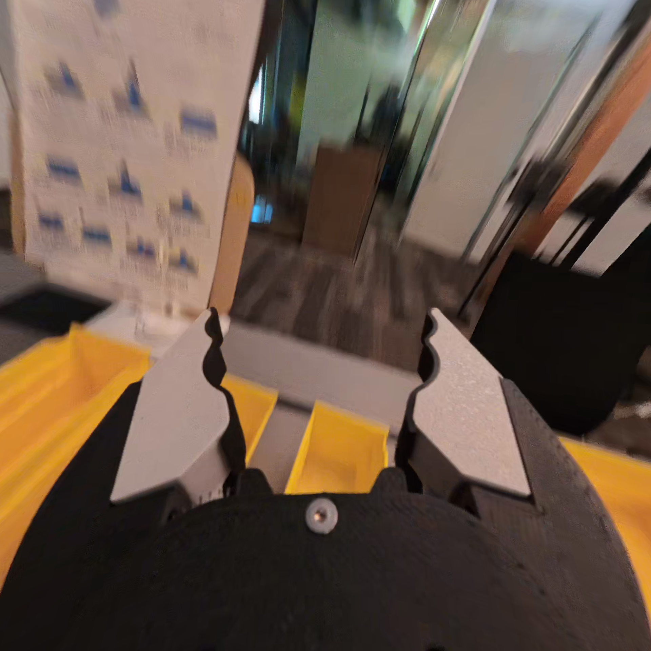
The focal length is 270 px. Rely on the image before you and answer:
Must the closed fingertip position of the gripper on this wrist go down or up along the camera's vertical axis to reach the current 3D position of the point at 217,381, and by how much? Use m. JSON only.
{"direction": "down", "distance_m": 0.034}

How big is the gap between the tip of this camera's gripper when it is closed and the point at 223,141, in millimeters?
319

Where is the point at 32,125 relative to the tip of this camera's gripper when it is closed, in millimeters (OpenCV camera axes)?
(-382, -249, 204)

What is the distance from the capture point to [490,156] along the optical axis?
3.237 m

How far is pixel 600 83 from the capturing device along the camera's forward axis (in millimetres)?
2985

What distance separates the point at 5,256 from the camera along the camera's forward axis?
615mm

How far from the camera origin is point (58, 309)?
52.9 centimetres

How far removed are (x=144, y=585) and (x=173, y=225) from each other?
423 mm

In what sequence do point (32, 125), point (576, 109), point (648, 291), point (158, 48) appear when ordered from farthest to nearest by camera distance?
1. point (576, 109)
2. point (648, 291)
3. point (32, 125)
4. point (158, 48)

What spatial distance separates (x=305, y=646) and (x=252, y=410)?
0.367 meters

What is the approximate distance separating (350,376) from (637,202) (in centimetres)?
479.4

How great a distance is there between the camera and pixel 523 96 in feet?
9.507

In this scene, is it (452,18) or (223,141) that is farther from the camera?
(452,18)

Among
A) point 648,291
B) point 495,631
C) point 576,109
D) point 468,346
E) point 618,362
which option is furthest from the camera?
point 576,109

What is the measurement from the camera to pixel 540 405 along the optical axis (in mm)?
751

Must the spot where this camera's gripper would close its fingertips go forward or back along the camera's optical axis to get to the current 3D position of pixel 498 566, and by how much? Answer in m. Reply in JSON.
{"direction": "back", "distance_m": 0.109}

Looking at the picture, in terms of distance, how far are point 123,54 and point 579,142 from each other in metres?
2.862

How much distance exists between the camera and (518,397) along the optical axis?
7.9 cm

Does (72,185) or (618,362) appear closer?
(72,185)

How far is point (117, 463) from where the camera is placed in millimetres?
63

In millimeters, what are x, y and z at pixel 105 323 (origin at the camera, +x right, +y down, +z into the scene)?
(-422, -4, 524)

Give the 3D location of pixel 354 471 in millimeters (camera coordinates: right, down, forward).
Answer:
(44, 220, 412)

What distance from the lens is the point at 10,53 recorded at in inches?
83.85

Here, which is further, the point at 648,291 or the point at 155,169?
the point at 648,291

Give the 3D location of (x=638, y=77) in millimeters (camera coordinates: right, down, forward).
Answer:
(1972, -1564, 1722)

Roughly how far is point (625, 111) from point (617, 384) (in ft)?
7.445

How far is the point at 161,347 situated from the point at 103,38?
0.429 metres
